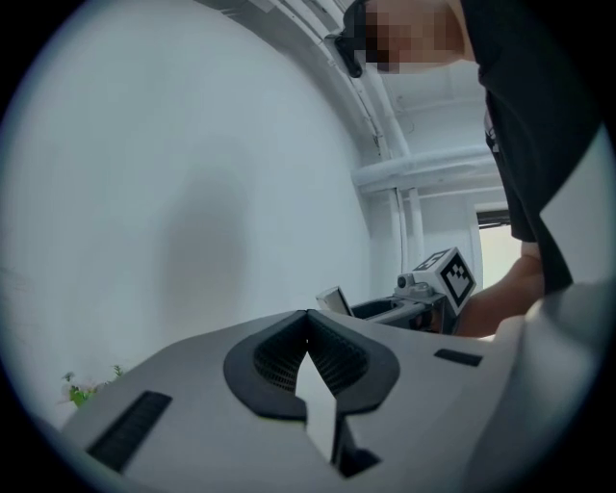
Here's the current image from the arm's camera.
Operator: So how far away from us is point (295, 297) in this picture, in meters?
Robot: Somewhere near 0.589m.
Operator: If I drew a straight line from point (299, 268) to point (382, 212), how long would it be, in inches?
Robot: ~57.4in
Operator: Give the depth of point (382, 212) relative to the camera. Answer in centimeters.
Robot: Its depth is about 162.1cm.
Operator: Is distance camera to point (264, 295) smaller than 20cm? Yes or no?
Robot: no
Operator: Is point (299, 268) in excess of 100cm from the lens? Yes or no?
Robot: no
